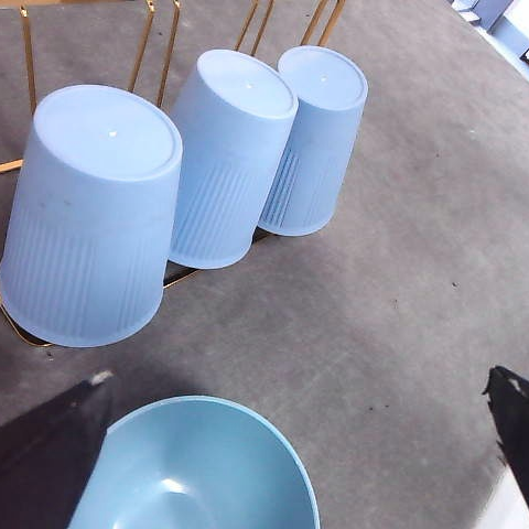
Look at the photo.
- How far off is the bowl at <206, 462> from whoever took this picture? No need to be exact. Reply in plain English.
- Maybe 277 millimeters.
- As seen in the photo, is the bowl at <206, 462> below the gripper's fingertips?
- Yes.
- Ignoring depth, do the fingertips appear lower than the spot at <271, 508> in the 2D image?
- No.
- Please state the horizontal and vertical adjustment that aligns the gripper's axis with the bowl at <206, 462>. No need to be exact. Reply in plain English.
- The move is 53 millimeters left and 128 millimeters down.
